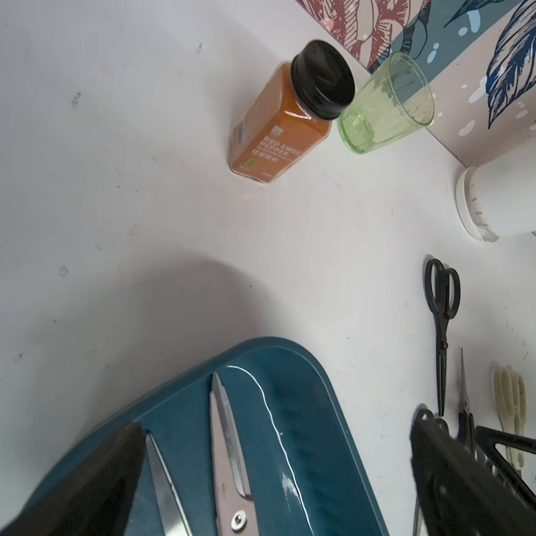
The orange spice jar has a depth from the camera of 18.4 cm.
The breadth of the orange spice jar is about 5.4 cm.
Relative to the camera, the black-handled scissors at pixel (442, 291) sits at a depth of 39.0 cm.
